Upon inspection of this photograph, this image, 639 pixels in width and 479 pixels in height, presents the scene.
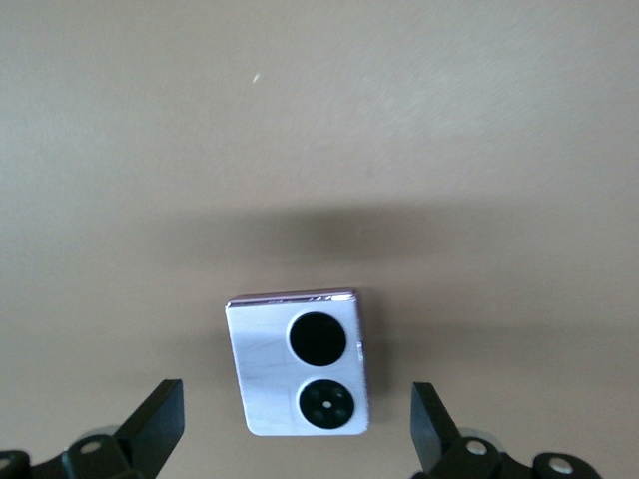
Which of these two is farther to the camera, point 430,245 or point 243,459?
point 243,459

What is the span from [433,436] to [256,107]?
17.2 centimetres

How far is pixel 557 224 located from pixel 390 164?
8.9cm

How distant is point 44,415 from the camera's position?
0.880ft

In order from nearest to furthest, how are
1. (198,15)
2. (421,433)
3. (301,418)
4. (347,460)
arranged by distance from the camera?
(421,433) < (198,15) < (301,418) < (347,460)

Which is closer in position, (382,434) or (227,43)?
(227,43)

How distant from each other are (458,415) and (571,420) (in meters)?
0.06

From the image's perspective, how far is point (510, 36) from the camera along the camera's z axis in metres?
0.18

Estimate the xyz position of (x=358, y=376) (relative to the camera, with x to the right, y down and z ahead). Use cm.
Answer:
(2.0, 7.2, 21.0)

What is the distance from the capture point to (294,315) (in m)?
0.21

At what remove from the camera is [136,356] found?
0.25m

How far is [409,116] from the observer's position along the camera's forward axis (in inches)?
7.65

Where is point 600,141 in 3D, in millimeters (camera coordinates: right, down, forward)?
(133, -49, 184)

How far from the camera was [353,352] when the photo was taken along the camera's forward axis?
0.681 feet

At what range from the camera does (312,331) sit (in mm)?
208

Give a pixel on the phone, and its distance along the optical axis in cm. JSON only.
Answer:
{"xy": [263, 364], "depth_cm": 21.7}

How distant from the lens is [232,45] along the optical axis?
199 millimetres

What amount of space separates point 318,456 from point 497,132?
8.54 inches
